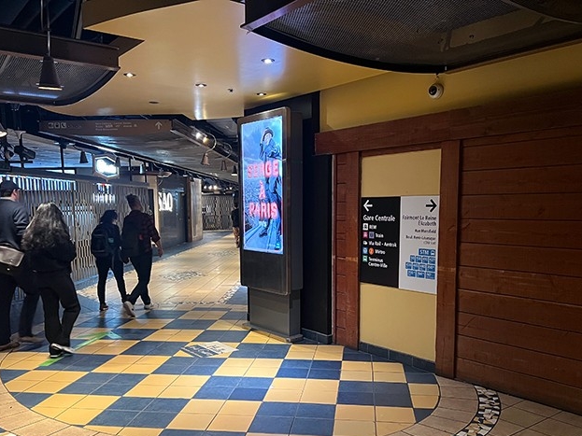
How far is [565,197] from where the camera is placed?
3.03 m

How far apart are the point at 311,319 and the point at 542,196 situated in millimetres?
2767

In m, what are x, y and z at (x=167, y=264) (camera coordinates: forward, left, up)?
(11.17, 3.37, -1.27)

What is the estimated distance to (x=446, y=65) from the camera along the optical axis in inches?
115

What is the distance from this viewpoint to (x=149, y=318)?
19.1ft

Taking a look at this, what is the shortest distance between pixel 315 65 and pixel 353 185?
1.32m

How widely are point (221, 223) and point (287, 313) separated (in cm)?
2338

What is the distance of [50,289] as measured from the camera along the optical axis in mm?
4370

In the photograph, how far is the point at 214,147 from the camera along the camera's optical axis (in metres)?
8.30

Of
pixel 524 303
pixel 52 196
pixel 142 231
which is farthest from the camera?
pixel 52 196

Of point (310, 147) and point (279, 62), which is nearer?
point (279, 62)

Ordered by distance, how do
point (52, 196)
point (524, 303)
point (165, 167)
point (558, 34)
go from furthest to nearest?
point (165, 167) > point (52, 196) > point (524, 303) > point (558, 34)

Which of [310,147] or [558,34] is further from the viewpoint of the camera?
[310,147]

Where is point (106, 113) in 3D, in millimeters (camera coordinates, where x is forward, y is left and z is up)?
(5904, 2671, 1510)

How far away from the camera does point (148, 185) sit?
41.5 ft

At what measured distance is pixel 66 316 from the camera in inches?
174

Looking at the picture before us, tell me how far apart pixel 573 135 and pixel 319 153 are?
7.89 ft

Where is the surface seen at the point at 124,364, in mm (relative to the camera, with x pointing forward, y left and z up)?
(4103, 1669, -1471)

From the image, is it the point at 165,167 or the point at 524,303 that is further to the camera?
the point at 165,167

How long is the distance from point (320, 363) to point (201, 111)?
12.1 feet

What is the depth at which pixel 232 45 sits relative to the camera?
3229 mm

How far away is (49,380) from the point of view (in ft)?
12.3

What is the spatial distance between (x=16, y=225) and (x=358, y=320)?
3.98m
